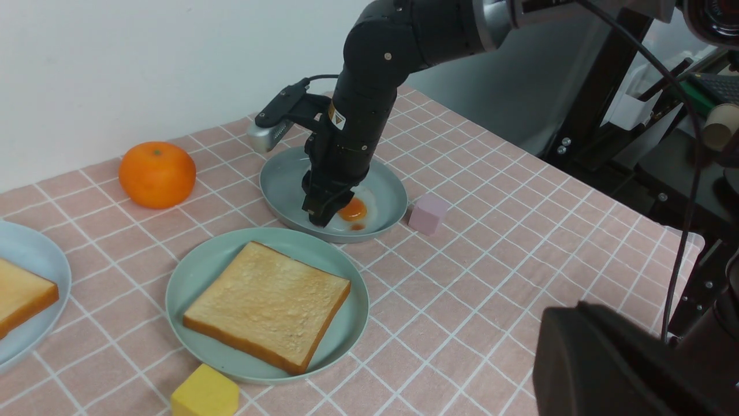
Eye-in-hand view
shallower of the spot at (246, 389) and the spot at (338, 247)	the spot at (246, 389)
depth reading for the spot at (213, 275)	51.5 cm
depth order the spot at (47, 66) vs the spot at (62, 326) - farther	the spot at (47, 66)
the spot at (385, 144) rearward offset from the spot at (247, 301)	30.9 cm
